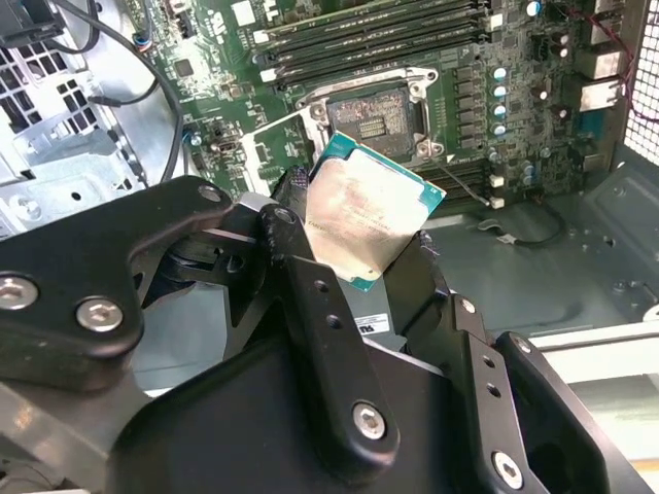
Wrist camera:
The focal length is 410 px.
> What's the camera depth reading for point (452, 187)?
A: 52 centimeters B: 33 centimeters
B
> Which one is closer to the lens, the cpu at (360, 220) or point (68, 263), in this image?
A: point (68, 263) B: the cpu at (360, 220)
A
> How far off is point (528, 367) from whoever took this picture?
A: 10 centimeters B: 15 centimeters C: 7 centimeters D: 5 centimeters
A
